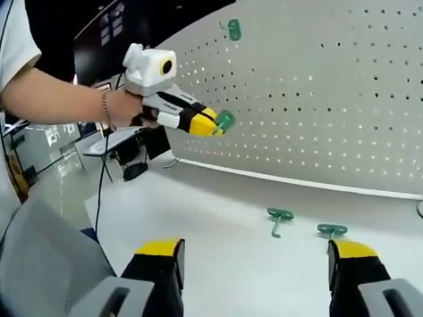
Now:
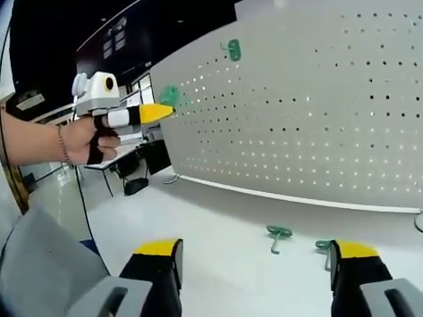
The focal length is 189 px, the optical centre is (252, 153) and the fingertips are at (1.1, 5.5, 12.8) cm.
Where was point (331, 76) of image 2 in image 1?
[334, 56]
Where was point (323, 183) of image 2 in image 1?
[325, 165]
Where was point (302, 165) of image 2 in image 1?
[304, 146]
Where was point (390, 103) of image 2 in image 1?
[394, 85]
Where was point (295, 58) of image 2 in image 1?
[297, 38]
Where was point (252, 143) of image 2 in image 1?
[253, 124]
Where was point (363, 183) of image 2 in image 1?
[366, 166]
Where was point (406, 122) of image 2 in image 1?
[410, 105]
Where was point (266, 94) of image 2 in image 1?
[267, 74]
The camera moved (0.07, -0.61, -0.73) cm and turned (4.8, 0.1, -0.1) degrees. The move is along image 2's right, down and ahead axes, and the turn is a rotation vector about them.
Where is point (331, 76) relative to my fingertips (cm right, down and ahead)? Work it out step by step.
In image 1: (334, 56)
Lens distortion: too large to triangulate
Depth by eye ≈ 25.6 cm
Right of the camera ≈ 12.1 cm
Down from the camera ≈ -11.8 cm
Offset = (right, down, depth) - fingertips = (12.1, -11.8, 25.6) - (1.1, 5.5, 12.8) = (11.0, -17.3, 12.8) cm
Between the fingers? no
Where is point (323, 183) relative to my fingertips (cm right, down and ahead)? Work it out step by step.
In image 1: (325, 165)
Lens distortion: small
With the camera's turn undone = (325, 165) rotated by (-4.8, -0.1, 0.1) degrees = (325, 181)
Parallax in x = 325 - 323 = 2 px, too small to triangulate
Depth by eye ≈ 33.2 cm
Right of the camera ≈ 13.1 cm
Down from the camera ≈ 5.7 cm
Offset = (right, down, depth) - fingertips = (13.1, 5.7, 33.2) - (1.1, 5.5, 12.8) = (12.0, 0.2, 20.4) cm
Between the fingers? no
